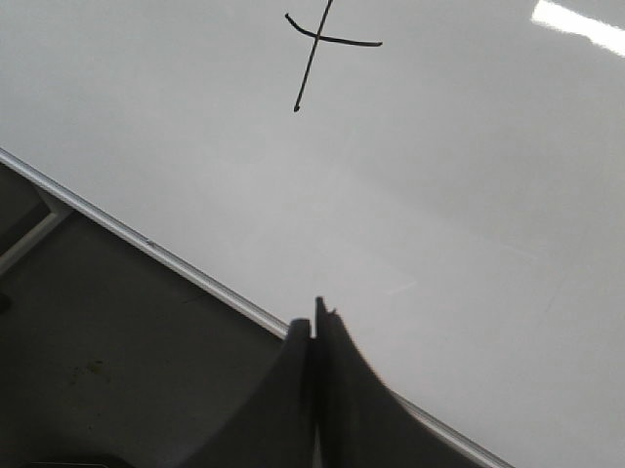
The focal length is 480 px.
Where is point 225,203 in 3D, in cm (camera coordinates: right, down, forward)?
(-8.0, -1.9, 45.4)

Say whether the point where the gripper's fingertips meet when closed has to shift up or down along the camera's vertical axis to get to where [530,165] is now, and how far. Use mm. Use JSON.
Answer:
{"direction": "up", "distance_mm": 71}

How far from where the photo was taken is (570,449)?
37.9 centimetres

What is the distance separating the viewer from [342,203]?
40.2cm

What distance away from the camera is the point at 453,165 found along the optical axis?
13.88 inches

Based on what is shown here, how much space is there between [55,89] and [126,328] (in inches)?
32.33

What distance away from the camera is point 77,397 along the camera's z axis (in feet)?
3.625

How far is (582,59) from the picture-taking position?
29.8 centimetres

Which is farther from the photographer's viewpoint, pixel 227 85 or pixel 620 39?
pixel 227 85

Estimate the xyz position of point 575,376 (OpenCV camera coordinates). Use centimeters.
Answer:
(19.8, 11.5, 36.1)

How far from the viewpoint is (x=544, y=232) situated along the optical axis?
33.9 cm

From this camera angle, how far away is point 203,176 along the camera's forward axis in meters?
0.455

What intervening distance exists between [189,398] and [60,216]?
0.601 metres

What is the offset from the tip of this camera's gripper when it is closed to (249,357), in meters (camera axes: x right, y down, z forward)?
(-0.148, 0.293, 1.047)

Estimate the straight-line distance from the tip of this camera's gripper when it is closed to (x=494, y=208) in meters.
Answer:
0.270

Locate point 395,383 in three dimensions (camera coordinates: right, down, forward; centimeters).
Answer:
(7.7, 14.5, 43.5)

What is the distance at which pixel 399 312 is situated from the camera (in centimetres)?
41.1

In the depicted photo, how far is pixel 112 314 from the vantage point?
1.209 metres

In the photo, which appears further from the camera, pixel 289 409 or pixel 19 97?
pixel 19 97

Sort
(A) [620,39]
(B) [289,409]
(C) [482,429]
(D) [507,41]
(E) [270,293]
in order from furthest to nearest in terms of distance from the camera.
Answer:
(E) [270,293] → (C) [482,429] → (D) [507,41] → (A) [620,39] → (B) [289,409]

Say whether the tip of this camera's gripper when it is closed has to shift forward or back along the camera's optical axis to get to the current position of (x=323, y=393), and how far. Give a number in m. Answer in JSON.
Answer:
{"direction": "back", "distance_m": 0.027}

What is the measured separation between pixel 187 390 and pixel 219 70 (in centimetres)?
90.5

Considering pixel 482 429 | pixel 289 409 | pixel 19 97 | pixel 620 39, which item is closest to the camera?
pixel 289 409

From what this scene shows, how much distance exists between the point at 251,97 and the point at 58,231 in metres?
1.112

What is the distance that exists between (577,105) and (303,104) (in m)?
0.194

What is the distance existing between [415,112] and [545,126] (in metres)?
0.086

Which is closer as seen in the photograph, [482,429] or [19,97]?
[482,429]
